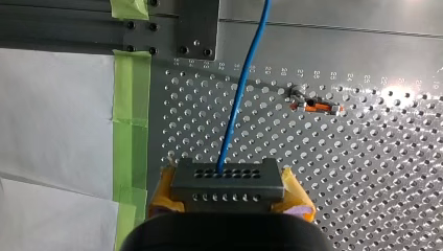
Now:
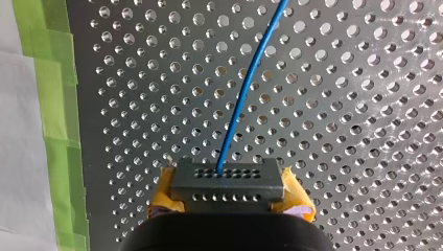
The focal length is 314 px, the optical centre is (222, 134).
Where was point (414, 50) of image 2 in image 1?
[348, 211]
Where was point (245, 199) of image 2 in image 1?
moved
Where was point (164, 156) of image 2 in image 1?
out of view
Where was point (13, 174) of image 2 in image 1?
out of view
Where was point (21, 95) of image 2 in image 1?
[104, 224]
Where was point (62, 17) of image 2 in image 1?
[142, 181]
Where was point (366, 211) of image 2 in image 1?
out of view
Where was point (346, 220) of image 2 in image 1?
out of view
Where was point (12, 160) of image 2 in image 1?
out of view
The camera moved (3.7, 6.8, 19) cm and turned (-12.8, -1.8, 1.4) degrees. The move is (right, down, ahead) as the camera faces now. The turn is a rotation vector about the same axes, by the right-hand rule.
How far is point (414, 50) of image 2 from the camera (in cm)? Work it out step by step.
In image 1: (348, 211)
Lens distortion: small
Without the rotation = (348, 211) rotated by (12.8, 1.8, -1.4) degrees = (357, 137)
Shift in y = 137 − 50 = 87 px
Pixels from centre = 137 − 134 = 3 px
Depth = (focal length × move down − pixels from centre × move ahead) / shift = (314 × 6.8 − 3 × 19) / 87 = (2135.2 − 57) / 87 = 2078.2 / 87 = 23.9 cm
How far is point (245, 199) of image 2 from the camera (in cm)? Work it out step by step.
In image 1: it moved, so can't triangulate
Estimated depth ≈ 11.4 cm
